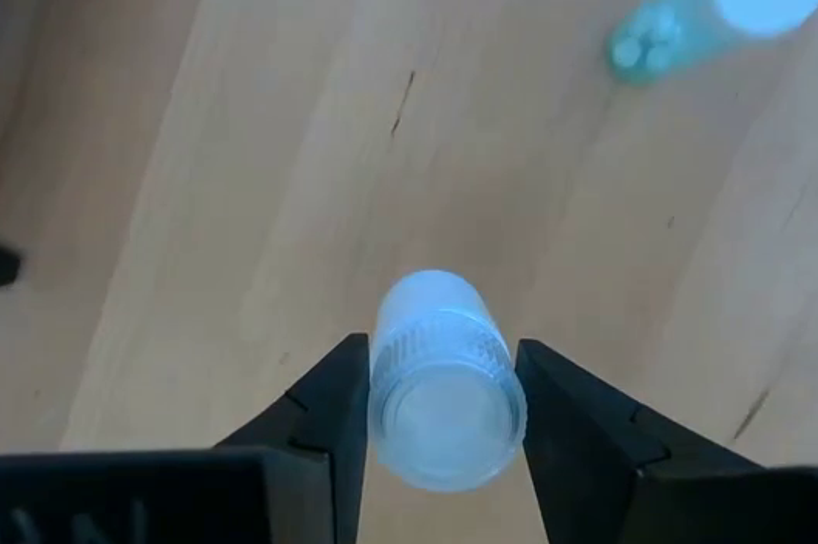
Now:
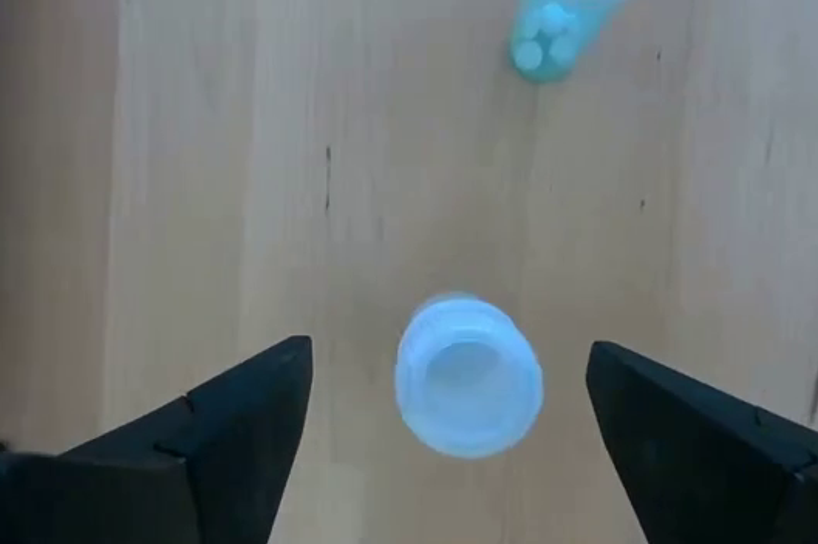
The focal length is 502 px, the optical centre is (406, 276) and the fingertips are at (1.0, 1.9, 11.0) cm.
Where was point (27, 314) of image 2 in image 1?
[72, 138]
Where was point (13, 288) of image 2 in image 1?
[64, 108]
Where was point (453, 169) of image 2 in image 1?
[520, 135]
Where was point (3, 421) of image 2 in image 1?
[23, 231]
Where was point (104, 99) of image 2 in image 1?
out of view
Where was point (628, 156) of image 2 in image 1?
[676, 176]
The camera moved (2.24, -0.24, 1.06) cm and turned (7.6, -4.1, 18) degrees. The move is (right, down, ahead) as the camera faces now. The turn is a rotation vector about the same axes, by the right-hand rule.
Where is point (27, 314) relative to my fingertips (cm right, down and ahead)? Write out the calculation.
Match in image 1: (72, 138)
Lens distortion: small
Without the rotation = (72, 138) rotated by (-7.6, 4.1, -18) degrees = (111, 308)
Parallax in x = 111 - 27 = 84 px
Pixels from centre = 111 - 406 = -295 px
Depth = (focal length * move right - pixels from centre * move ahead) / parallax = (502 * 2.24 - (-295) * 1.06) / 84 = (1124.48 - (-312.7)) / 84 = 1437.18 / 84 = 17.1 cm
Right of the camera ≈ -13.1 cm
Down from the camera ≈ 1.3 cm
From the fingertips = (right, down, depth) - fingertips = (-13.1, 1.3, 17.1) - (1.0, 1.9, 11.0) = (-14.1, -0.6, 6.1) cm
Between the fingers? no
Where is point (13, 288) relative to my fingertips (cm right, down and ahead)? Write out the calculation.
Match in image 1: (64, 108)
Lens distortion: small
Without the rotation = (64, 108) rotated by (-7.6, 4.1, -18) degrees = (98, 284)
Parallax in x = 98 - 13 = 85 px
Pixels from centre = 98 - 406 = -308 px
Depth = (focal length * move right - pixels from centre * move ahead) / parallax = (502 * 2.24 - (-308) * 1.06) / 85 = (1124.48 - (-326.48)) / 85 = 1450.96 / 85 = 17.1 cm
Right of the camera ≈ -13.6 cm
Down from the camera ≈ 0.4 cm
From the fingertips = (right, down, depth) - fingertips = (-13.6, 0.4, 17.1) - (1.0, 1.9, 11.0) = (-14.6, -1.5, 6.1) cm
Between the fingers? no
